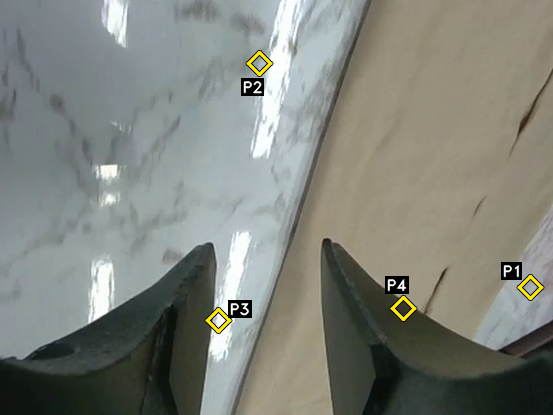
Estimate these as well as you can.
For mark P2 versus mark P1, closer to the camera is mark P2.
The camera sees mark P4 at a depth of 9.7 centimeters.
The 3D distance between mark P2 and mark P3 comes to 12.0 centimeters.
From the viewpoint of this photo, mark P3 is 23.0 centimeters away.
